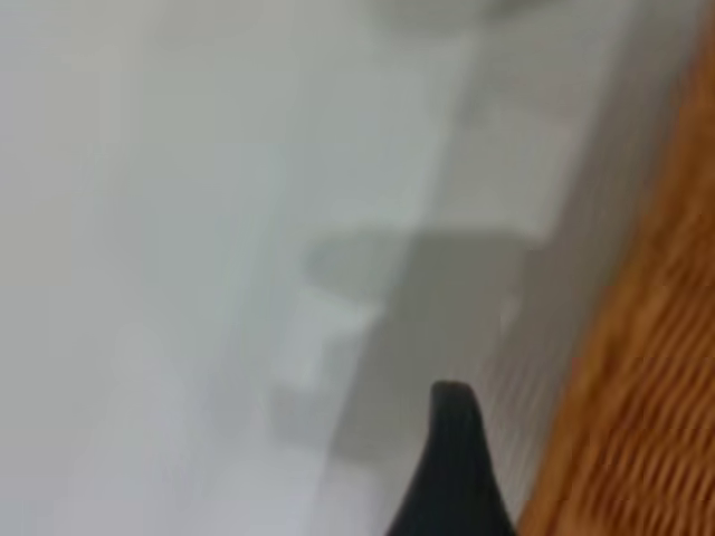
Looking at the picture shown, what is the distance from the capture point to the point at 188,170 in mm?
258

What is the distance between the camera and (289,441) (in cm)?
25.6

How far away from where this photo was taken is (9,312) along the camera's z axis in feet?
0.874

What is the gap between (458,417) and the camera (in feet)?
0.366

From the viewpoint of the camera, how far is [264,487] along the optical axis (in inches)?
10.15

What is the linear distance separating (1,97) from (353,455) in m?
0.189

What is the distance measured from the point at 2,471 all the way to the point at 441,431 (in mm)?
232

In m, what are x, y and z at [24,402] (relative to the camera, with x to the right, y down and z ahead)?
(-0.133, 0.050, 0.270)

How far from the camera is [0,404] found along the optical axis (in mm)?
270

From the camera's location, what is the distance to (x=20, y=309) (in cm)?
26.7

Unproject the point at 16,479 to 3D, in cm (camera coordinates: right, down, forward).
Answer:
(-13.7, 8.0, 27.1)

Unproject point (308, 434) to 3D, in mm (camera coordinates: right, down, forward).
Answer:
(-21, 59, 255)

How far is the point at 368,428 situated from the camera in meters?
0.251

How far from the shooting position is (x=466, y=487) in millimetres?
92
